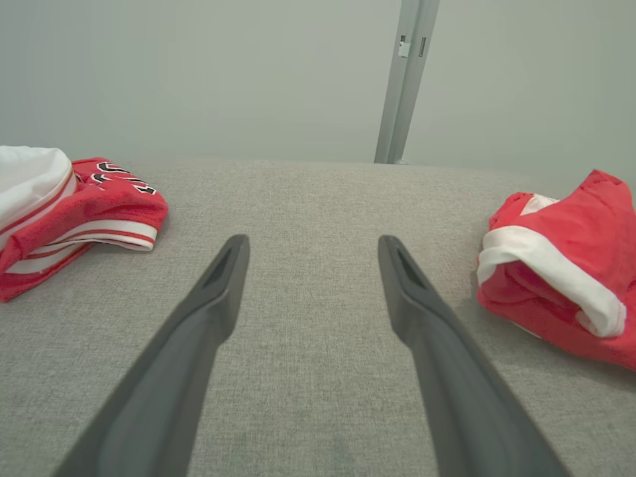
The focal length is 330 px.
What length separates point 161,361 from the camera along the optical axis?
66 mm

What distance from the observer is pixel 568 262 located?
174 millimetres

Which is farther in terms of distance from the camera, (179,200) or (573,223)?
(179,200)

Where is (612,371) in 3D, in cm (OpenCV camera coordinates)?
(18.1, 8.2, 20.1)

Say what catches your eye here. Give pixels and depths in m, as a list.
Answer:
- garment (601, 278): 0.181 m
- jersey (38, 212): 0.199 m

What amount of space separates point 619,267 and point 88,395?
30.4 centimetres

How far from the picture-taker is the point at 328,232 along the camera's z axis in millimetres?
279

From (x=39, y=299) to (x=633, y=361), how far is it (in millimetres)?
360

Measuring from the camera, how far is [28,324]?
7.26 inches

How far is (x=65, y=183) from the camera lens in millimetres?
228

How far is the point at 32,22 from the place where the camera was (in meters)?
0.490

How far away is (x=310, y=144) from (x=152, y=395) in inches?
25.57

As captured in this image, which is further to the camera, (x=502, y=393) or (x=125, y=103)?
(x=125, y=103)

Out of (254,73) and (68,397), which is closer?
(68,397)

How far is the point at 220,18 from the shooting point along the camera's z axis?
0.526 m

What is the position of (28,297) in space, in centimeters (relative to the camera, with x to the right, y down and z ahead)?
(-19.0, 3.9, 20.0)

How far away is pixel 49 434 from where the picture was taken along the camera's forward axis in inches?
5.68

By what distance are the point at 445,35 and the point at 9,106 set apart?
32.57 inches
